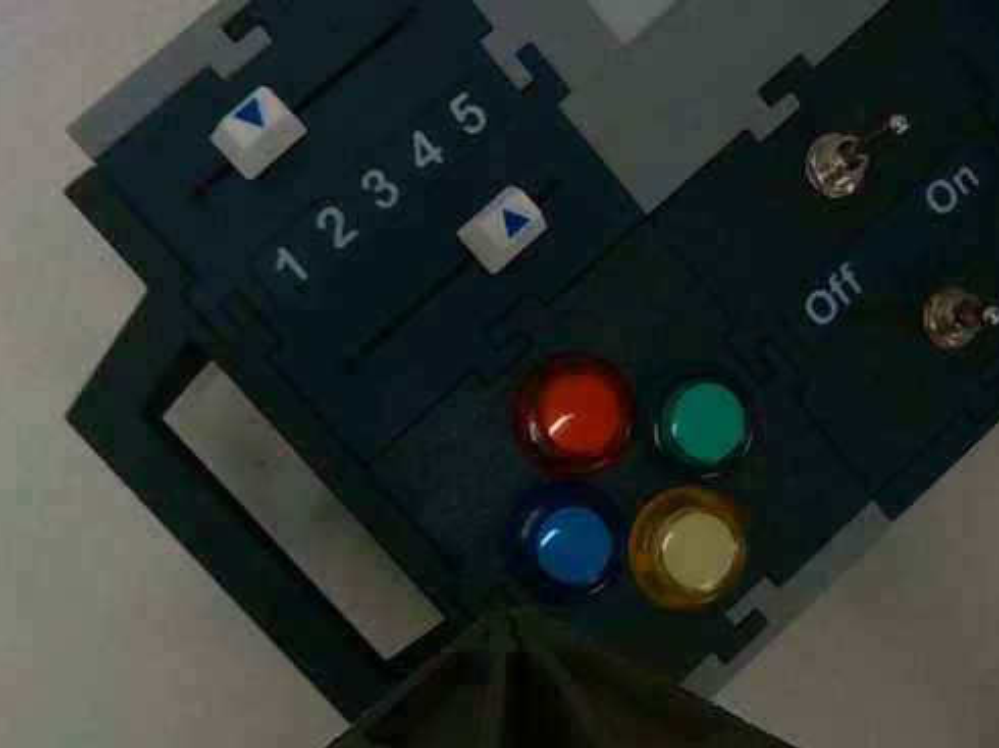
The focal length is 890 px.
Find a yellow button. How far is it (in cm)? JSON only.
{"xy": [690, 551], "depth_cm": 22.6}
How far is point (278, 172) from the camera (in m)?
0.218
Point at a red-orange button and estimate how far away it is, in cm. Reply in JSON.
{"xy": [575, 410], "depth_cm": 22.0}
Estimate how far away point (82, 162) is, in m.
0.278
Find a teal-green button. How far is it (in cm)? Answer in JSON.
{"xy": [702, 422], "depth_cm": 22.5}
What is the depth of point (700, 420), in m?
0.225
